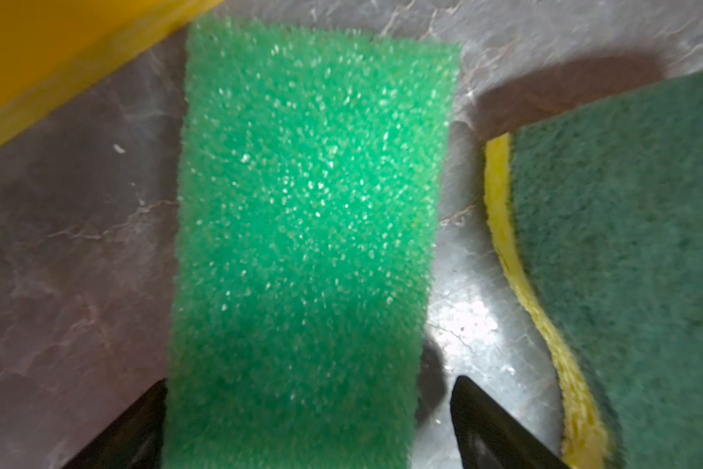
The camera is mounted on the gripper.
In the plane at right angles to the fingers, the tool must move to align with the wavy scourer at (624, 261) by 3.1 in right and 1.8 in up.
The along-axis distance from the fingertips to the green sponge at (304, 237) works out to 0.3 in.
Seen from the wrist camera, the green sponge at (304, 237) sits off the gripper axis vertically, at 1.9 in up.
